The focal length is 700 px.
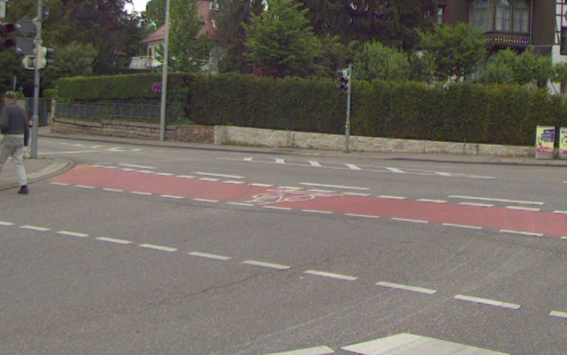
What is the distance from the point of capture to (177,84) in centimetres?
3429

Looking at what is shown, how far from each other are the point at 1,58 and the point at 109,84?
55.5ft

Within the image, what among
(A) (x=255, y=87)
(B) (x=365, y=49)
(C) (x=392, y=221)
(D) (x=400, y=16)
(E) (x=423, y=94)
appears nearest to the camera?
(C) (x=392, y=221)

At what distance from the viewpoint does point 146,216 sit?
9.09 meters

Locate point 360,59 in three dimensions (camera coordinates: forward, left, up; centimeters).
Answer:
(3630, -403, 586)

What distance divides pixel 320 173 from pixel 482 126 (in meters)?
14.6

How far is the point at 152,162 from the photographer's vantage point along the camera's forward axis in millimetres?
16700

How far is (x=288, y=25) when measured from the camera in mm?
33110

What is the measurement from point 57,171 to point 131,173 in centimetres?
151

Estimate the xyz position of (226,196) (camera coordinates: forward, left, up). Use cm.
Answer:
(1084, 87, -26)

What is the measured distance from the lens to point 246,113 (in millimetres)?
32642

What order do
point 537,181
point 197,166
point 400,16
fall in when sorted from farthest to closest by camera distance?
point 400,16 > point 197,166 > point 537,181

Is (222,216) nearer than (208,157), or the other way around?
(222,216)

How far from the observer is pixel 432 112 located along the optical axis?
28.0 meters

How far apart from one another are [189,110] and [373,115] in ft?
32.7

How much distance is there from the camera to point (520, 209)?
9794mm

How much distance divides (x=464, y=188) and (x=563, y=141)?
14.1m

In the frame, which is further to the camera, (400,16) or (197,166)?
(400,16)

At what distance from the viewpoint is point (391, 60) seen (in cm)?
3432

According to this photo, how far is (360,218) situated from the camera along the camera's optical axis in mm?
9019

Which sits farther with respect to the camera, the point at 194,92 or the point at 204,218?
the point at 194,92

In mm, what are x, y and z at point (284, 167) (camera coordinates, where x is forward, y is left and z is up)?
(15912, -27, 234)

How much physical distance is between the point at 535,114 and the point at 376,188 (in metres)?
16.6
